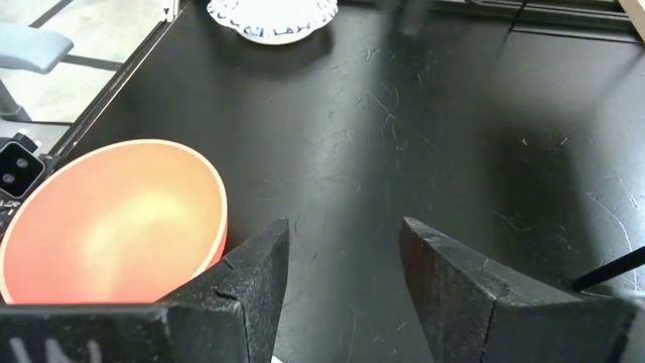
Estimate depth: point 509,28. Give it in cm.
50.7 cm
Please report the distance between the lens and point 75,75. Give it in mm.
1763 mm
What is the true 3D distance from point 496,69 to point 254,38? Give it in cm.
33.3 cm
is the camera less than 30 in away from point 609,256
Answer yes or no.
Yes
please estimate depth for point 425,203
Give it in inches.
12.8 in
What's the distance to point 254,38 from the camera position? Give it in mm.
442 mm
